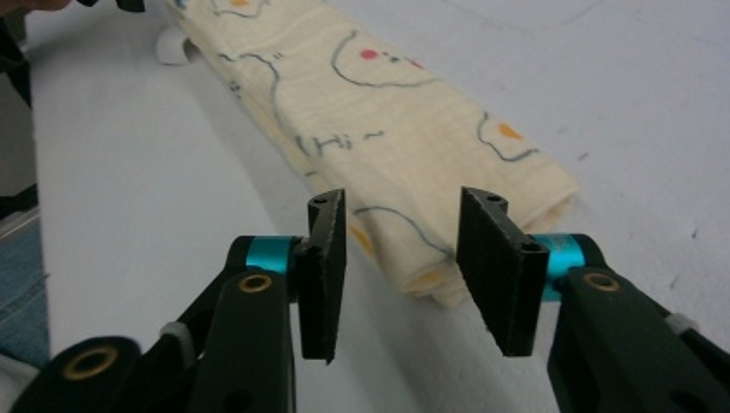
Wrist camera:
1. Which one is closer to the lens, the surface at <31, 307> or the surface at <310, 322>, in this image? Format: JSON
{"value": "surface at <310, 322>"}
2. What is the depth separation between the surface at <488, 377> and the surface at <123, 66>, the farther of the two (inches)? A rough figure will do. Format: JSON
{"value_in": 7}
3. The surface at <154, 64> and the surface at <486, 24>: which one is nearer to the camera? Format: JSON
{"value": "surface at <486, 24>"}
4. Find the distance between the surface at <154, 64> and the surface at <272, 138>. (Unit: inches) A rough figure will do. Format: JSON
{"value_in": 6}
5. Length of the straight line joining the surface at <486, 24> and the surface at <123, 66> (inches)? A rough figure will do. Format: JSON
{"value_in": 10}
